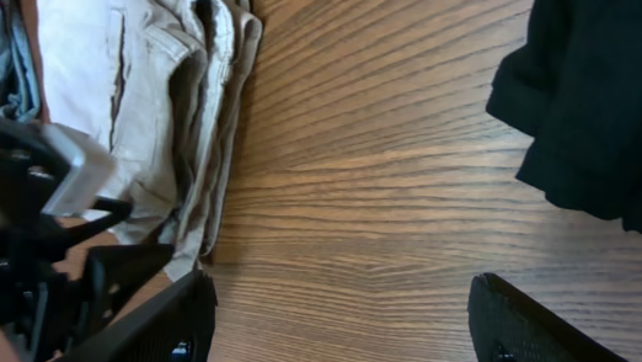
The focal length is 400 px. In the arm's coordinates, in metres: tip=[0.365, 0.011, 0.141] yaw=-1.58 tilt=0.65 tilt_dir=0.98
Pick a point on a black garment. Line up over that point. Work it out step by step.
Black garment: at (616, 86)
Where the gripper would land: (489, 191)
Error right in the picture ≈ 0.056 m
Error up in the picture ≈ 0.054 m
Picture right, in the arm's axes = (cos(yaw), sin(yaw)) = (cos(-1.58), sin(-1.58)) = (-0.009, -1.000)
Picture up, in the arm's axes = (-sin(yaw), cos(yaw)) = (1.000, -0.009)
Move = error right × picture right + error up × picture up = 0.056 × (-0.009, -1.000) + 0.054 × (1.000, -0.009) = (0.053, -0.056) m
New position = tip + move = (0.365, 0.011) + (0.053, -0.056) = (0.418, -0.045) m
Length of the move = √(0.053² + (-0.056)²) = 0.077 m
Lined up to begin with (within 0.02 m)? 0.077 ≥ 0.02, so no
